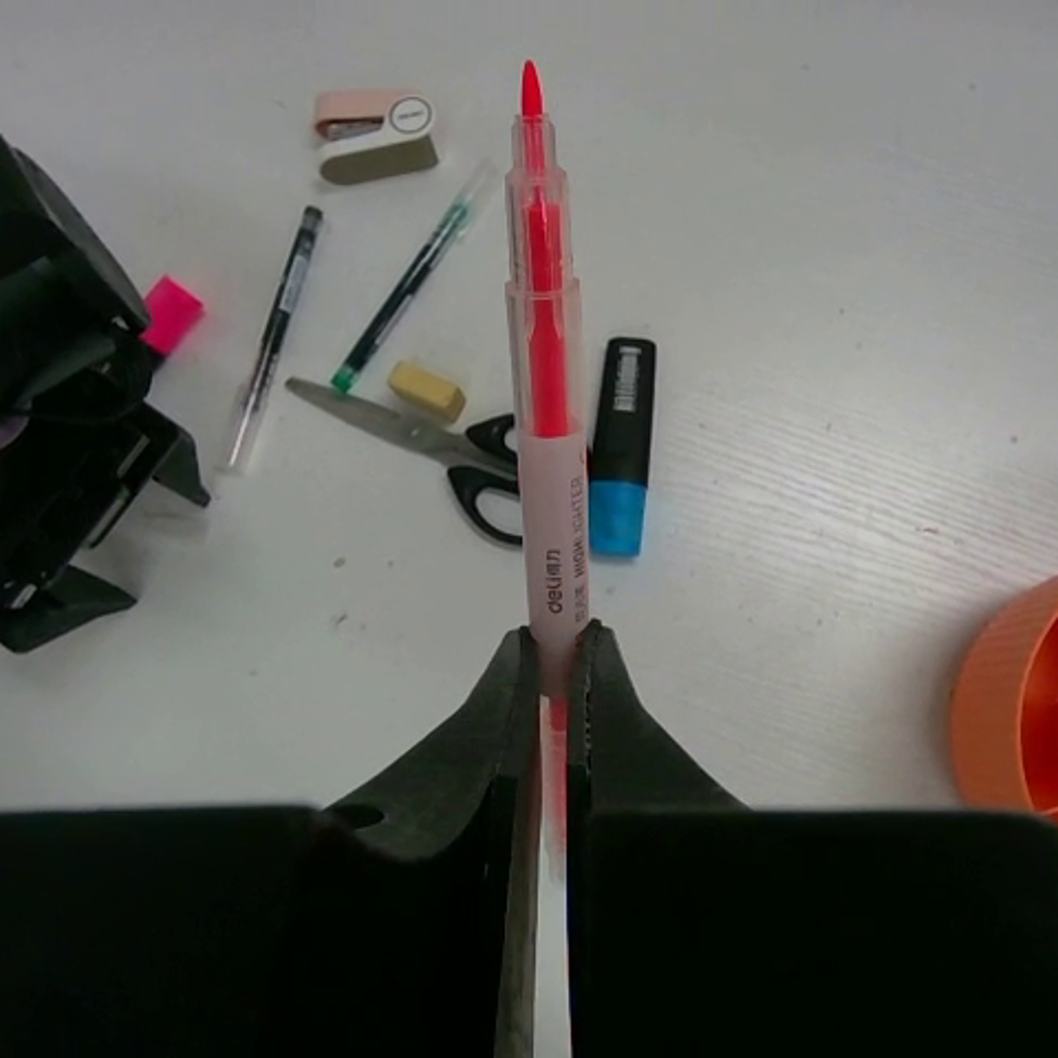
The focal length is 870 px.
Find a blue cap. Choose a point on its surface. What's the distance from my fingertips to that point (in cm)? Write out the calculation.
Where the fingertips would meet: pixel (566, 647), depth ≈ 14.9 cm
Blue cap: pixel (616, 501), depth ≈ 39.6 cm
Forward = object depth - fingertip depth = 39.6 - 14.9 = 24.7 cm
Right of the fingertips ≈ 1.4 cm
Down from the fingertips ≈ -3.4 cm
Straight-line distance = √(forward² + right² + down²) = √(24.7² + 1.4² + (-3.4)²) = 25.0 cm
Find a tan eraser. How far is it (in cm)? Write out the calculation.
Location: (413, 384)
Opposite edges: (391, 373), (462, 408)
Apparent span = √((462 - 391)² + (408 - 373)²) = 79 px
Physical span ≈ 3.7 cm
Distance = focal length × physical span / apparent span = 870 × 3.7 / 79 = 40.7 cm
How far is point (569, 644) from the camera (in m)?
0.134
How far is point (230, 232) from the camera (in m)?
0.448
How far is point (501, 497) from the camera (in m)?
0.413
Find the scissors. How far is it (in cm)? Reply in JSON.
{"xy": [483, 463], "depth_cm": 41.4}
